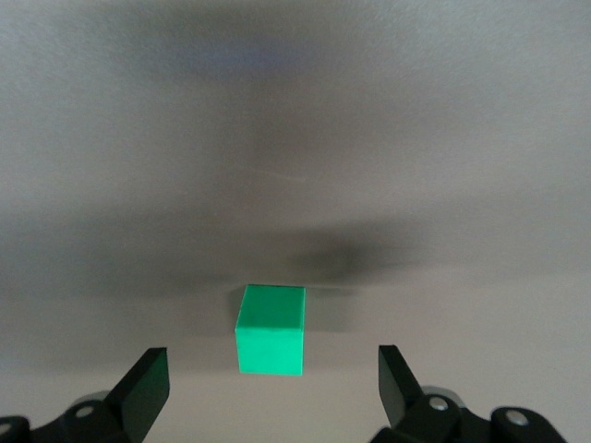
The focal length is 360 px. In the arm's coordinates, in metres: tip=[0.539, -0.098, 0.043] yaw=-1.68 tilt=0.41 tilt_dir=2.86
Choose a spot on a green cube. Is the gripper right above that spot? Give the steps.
Green cube: at (270, 327)
Spot straight below the gripper: (285, 279)
Error right in the picture ≈ -0.005 m
Error up in the picture ≈ -0.007 m
Picture right, in the arm's axes = (cos(yaw), sin(yaw)) = (cos(-1.68), sin(-1.68)) = (-0.109, -0.994)
Picture up, in the arm's axes = (-sin(yaw), cos(yaw)) = (0.994, -0.109)
Move = error right * picture right + error up * picture up = -0.005 * (-0.109, -0.994) + (-0.007) * (0.994, -0.109) = (-0.006, 0.006) m
New position = tip + move = (0.539, -0.098) + (-0.006, 0.006) = (0.533, -0.092) m
Distance to move = sqrt((-0.006)^2 + 0.006^2) = 0.008 m
Lined up (within 0.02 m)? 0.008 < 0.02, so yes
